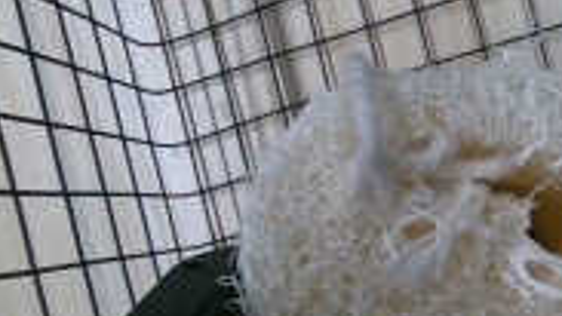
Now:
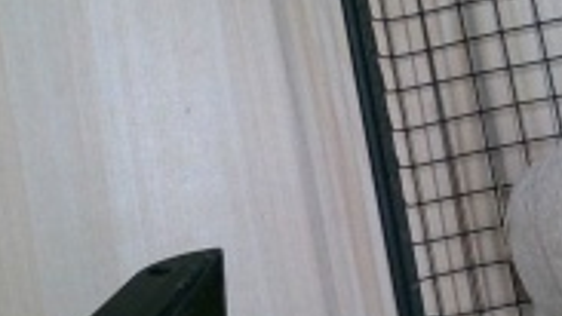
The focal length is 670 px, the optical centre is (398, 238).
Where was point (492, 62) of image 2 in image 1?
[298, 37]
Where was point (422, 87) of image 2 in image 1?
[208, 80]
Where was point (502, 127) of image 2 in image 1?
hidden
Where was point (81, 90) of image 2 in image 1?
out of view
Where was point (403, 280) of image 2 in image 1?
out of view
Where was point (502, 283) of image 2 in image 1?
out of view
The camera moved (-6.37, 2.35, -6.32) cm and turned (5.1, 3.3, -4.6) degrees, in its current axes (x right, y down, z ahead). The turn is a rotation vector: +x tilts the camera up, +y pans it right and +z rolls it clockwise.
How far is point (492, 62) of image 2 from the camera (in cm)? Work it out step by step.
In image 1: (298, 37)
Lens distortion: small
With the camera's turn undone = (298, 37) rotated by (-5.1, -3.3, 4.6) degrees = (275, 90)
Parallax in x = 275 - 492 = -217 px
Pixels from centre = 275 - 398 = -123 px
Depth = (focal length × move right - pixels from centre × move ahead) / parallax = (670 × (-6.37) - (-123) × (-6.32)) / (-217) = (-4267.9 - 777.36) / (-217) = -5045.26 / (-217) = 23.3 cm
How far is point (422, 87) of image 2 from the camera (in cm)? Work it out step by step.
In image 1: (208, 80)
Lens distortion: small
With the camera's turn undone = (208, 80) rotated by (-5.1, -3.3, 4.6) degrees = (180, 123)
Parallax in x = 180 - 422 = -242 px
Pixels from centre = 180 - 398 = -218 px
Depth = (focal length × move right - pixels from centre × move ahead) / parallax = (670 × (-6.37) - (-218) × (-6.32)) / (-242) = (-4267.9 - 1377.76) / (-242) = -5645.66 / (-242) = 23.3 cm
